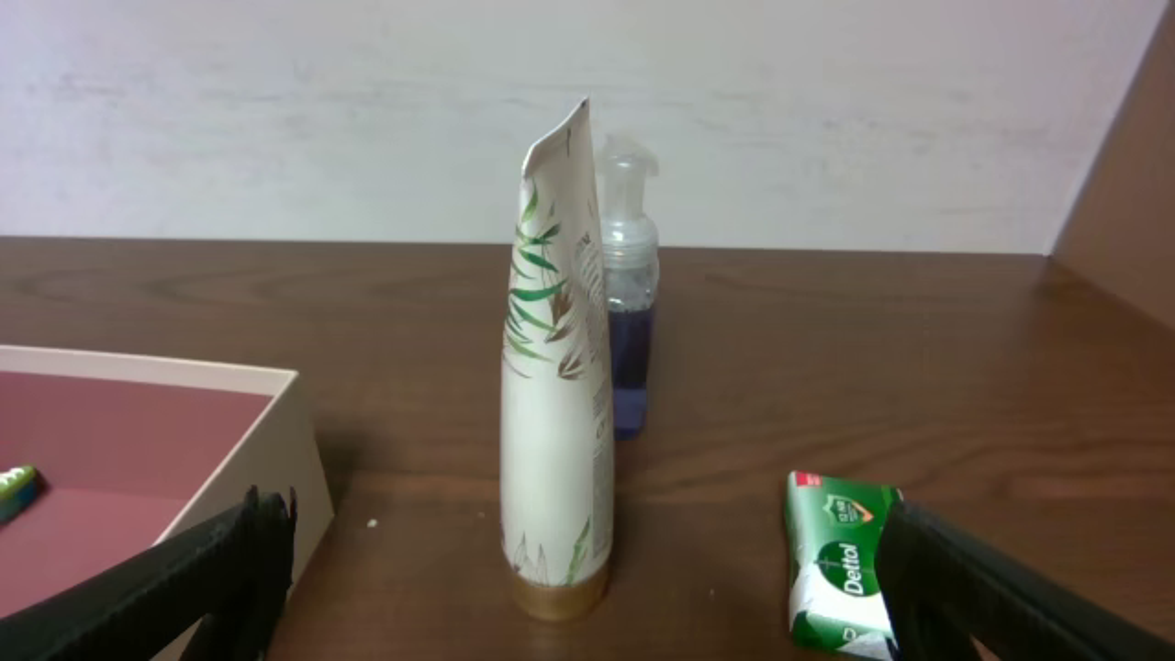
camera frame is x forward, y left, z up. where is the white leaf-printed tube, in inches? (7.9, 0.3, -0.6)
What is the camera-relative position of the green Dettol soap, in inches, with the axes x forward, y left, z up? (11.4, -4.9, -3.5)
